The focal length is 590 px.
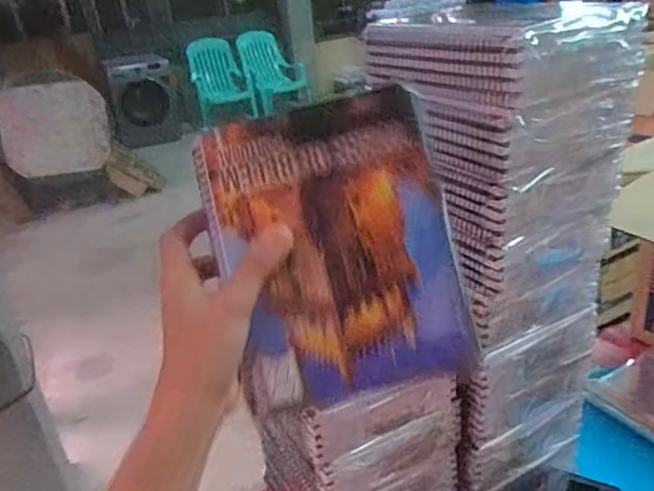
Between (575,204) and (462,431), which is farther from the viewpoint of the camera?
(462,431)

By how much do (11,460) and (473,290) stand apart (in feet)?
4.59

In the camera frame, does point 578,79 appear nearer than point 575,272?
Yes

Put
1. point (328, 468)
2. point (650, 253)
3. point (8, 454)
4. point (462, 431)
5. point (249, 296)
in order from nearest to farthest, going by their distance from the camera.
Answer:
1. point (249, 296)
2. point (328, 468)
3. point (462, 431)
4. point (650, 253)
5. point (8, 454)

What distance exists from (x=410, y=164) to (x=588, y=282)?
0.993 feet

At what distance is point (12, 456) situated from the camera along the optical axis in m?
1.46

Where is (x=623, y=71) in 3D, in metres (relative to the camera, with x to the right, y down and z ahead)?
(0.249, -0.146, 0.494)

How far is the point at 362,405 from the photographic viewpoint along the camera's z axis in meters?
0.52

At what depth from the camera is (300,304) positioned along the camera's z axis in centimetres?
38.7

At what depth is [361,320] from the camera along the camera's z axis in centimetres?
38.5

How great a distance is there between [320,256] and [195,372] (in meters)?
0.11

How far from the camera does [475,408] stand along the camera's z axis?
0.58m

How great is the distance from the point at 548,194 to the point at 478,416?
0.23m

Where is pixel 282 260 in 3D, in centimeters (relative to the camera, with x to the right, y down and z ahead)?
(-3.0, 1.0, 38.8)

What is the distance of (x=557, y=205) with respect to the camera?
522 mm

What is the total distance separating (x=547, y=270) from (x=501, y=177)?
12.6 centimetres

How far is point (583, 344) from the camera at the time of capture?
62.0 centimetres

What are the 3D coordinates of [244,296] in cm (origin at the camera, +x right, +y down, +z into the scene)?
(-5.3, 3.3, 37.8)

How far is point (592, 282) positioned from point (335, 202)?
1.098 feet

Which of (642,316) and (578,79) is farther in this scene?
(642,316)

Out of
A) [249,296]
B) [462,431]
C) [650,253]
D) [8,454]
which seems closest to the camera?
[249,296]

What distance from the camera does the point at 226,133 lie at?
0.40m

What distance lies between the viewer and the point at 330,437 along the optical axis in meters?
0.52
